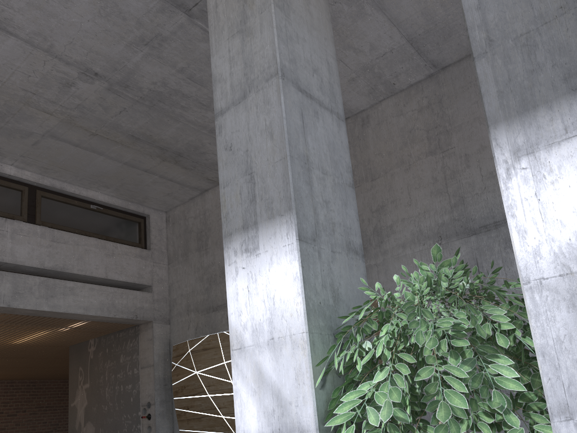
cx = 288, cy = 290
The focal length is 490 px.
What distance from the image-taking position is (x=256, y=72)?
2147mm

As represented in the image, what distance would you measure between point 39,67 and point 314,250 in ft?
13.9

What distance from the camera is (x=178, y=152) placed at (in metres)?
6.46

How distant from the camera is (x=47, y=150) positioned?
6.13 m

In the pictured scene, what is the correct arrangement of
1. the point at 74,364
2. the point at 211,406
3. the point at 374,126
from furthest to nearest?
the point at 74,364
the point at 211,406
the point at 374,126

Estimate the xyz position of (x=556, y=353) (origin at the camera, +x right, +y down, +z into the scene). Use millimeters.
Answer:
(690, 160, 1272)

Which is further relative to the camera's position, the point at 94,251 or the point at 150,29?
the point at 94,251

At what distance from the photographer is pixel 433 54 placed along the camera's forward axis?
510cm

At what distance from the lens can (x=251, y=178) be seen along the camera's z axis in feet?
6.84

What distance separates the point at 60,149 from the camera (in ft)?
20.1

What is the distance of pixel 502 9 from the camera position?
4.85ft

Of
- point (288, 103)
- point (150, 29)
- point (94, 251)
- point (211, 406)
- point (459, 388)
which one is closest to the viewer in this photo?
point (459, 388)

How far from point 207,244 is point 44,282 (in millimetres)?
2276

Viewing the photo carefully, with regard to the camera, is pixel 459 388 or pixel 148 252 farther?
pixel 148 252

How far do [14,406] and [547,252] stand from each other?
14558 millimetres

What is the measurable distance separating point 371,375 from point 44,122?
5.35 meters

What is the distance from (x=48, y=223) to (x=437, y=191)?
5.04 metres

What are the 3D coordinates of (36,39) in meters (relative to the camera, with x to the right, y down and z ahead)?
(-2.25, -2.24, 4.41)

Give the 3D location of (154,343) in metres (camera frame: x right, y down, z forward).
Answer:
(-2.02, 0.80, 7.47)

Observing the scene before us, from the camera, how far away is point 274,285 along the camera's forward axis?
192 centimetres

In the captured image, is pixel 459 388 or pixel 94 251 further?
pixel 94 251

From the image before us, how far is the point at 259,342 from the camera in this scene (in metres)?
1.94

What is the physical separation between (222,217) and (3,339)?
7164 millimetres
